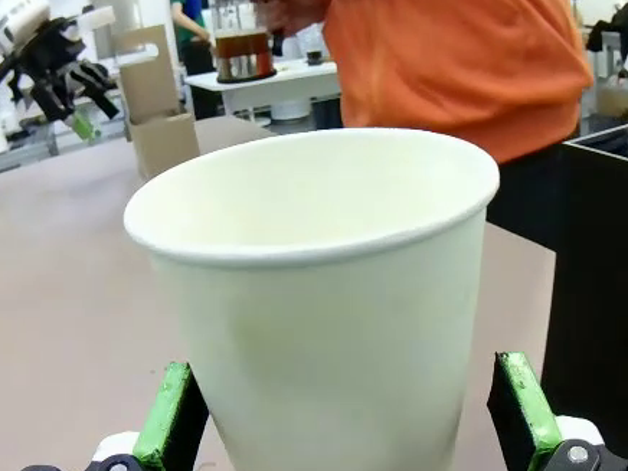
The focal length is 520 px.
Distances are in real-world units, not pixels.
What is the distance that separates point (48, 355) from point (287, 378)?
33.2 cm

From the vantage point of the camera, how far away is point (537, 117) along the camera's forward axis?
0.591 metres

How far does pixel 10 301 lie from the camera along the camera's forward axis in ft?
1.459

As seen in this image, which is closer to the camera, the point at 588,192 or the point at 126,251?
the point at 588,192

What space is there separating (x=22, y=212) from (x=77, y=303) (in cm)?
37.3

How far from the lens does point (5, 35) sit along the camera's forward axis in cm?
60.1

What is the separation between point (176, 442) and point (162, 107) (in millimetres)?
742

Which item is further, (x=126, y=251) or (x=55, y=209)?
(x=55, y=209)

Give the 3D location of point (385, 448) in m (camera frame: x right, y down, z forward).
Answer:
(0.015, 0.045, 0.105)

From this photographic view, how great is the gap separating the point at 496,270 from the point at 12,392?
1.216ft

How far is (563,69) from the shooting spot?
1.865 feet

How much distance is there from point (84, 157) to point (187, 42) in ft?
13.382

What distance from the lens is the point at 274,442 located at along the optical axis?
0.346ft

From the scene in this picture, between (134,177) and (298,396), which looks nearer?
(298,396)

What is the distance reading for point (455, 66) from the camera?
0.582 metres

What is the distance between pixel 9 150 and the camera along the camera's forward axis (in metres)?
2.035

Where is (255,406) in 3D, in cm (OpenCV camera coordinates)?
(-1.2, 3.4, 10.1)

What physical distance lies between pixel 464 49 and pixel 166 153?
16.59 inches

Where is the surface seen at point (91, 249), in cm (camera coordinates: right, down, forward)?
(-24.0, 1.5, 53.3)

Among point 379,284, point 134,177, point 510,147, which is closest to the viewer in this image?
point 379,284

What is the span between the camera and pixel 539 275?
1.225 feet

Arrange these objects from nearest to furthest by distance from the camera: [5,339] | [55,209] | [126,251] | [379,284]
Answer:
[379,284] < [5,339] < [126,251] < [55,209]

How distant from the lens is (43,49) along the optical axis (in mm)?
628
